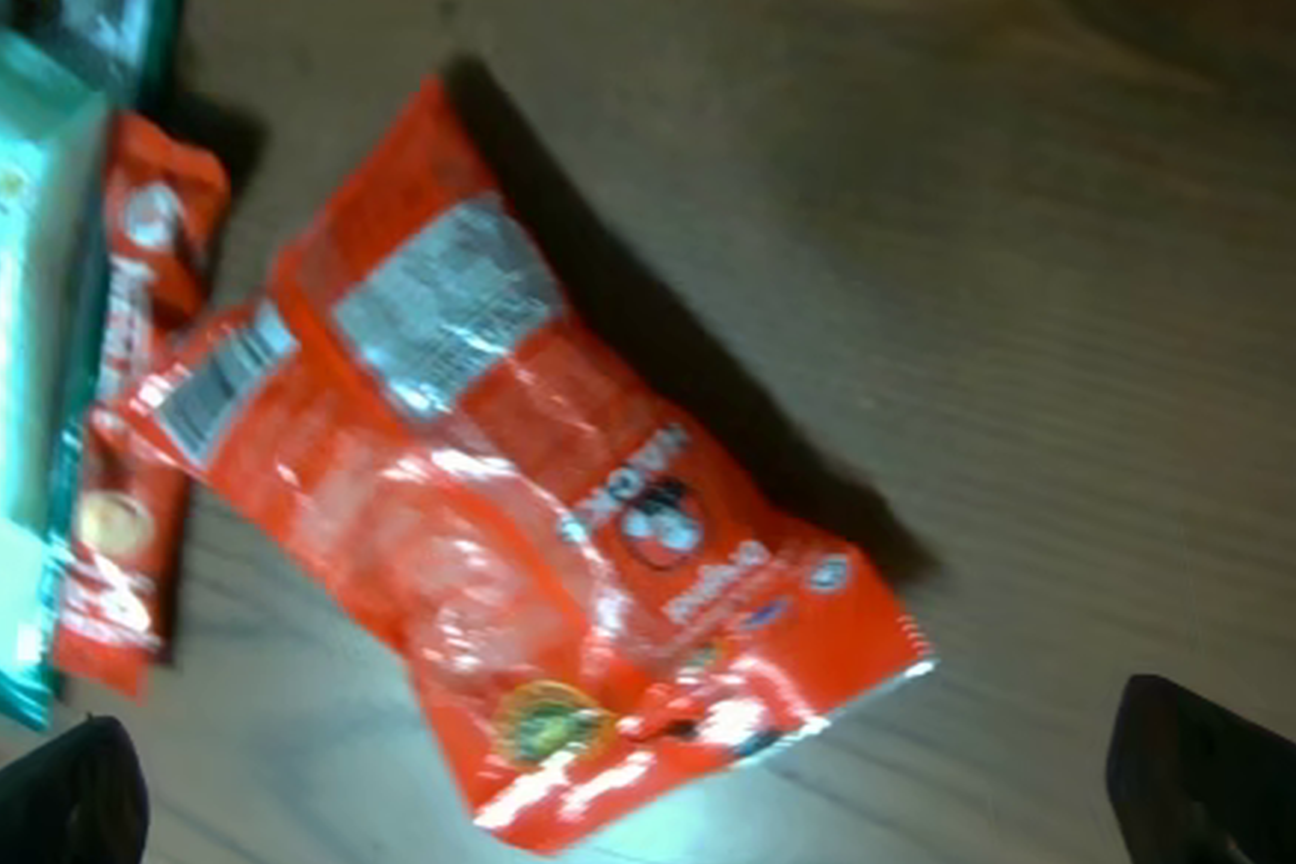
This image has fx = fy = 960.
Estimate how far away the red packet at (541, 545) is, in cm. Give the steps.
Real size ≈ 15.1 cm
Opposite edges: (279, 256), (736, 761)
Apparent size = √((736 − 279)² + (761 − 256)²) = 681 px
Distance from the camera = focal length × real size ÷ apparent size = 960 × 15.1 ÷ 681 = 21.3 cm
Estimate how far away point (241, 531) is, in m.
0.258
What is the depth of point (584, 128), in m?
0.217
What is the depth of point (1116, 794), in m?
0.096
